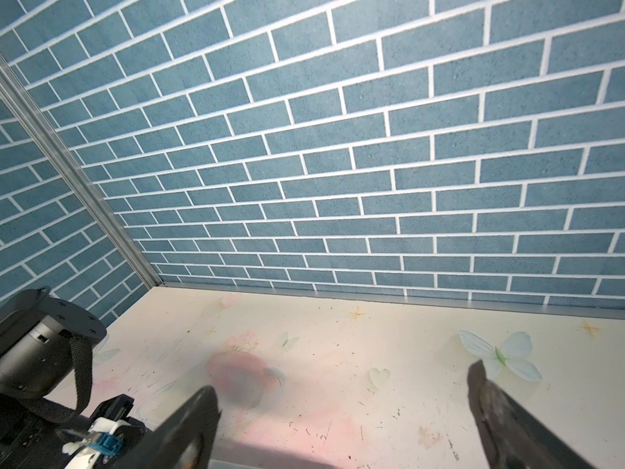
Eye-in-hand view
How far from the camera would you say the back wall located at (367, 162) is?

43 centimetres

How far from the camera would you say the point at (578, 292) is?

40 centimetres

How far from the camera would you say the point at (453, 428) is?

32 centimetres

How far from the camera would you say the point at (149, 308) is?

77 centimetres

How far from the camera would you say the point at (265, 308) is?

63 centimetres

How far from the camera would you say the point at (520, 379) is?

34 centimetres

